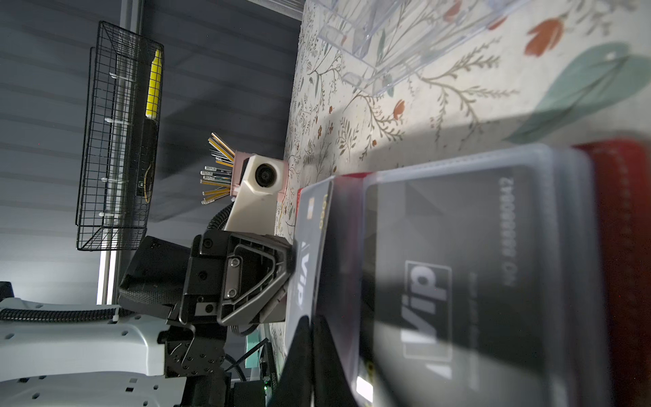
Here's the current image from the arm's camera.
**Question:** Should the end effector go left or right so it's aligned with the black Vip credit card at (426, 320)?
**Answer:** right

